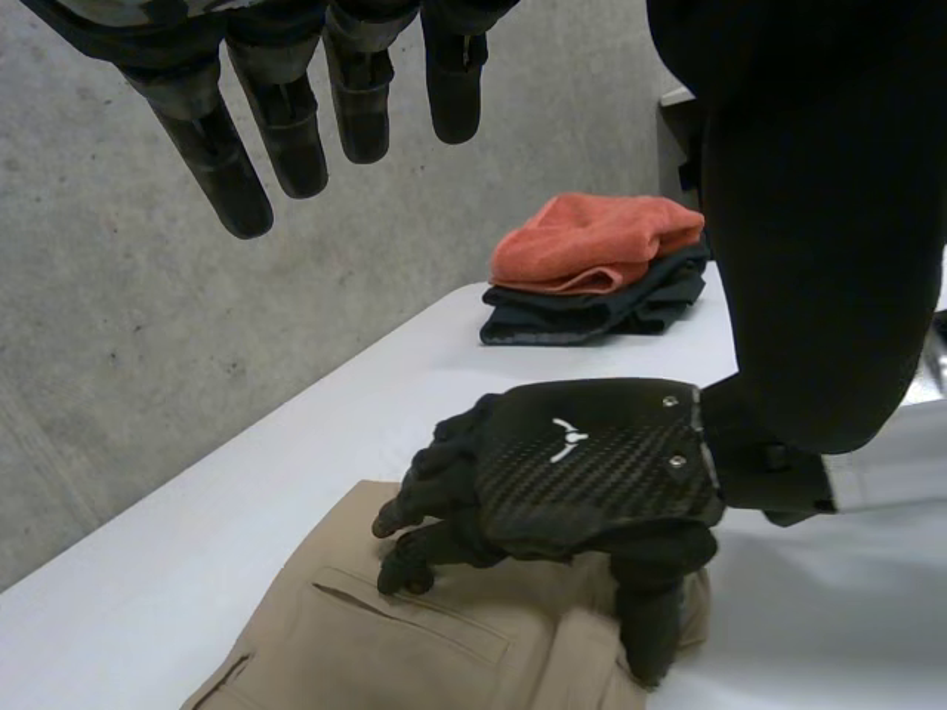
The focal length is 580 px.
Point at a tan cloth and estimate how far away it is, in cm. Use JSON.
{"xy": [514, 635], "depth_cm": 28.1}
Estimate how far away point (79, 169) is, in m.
0.586
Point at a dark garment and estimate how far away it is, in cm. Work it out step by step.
Pixel: (527, 318)
Endpoints: (481, 330), (704, 283)
Size in the image = √((704 - 481)² + (330 - 283)²) = 228 px
Actual size ≈ 25.3 cm
Distance = focal length · actual size / size in the image = 580 · 25.3 / 228 = 64.4 cm
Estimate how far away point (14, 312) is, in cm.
54.9
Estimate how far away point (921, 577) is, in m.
0.280
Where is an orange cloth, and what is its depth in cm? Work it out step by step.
Pixel: (586, 243)
Endpoints: (500, 244), (694, 244)
Size in the image = 694 - 500 = 194 px
Actual size ≈ 21.9 cm
Distance = focal length · actual size / size in the image = 580 · 21.9 / 194 = 65.5 cm
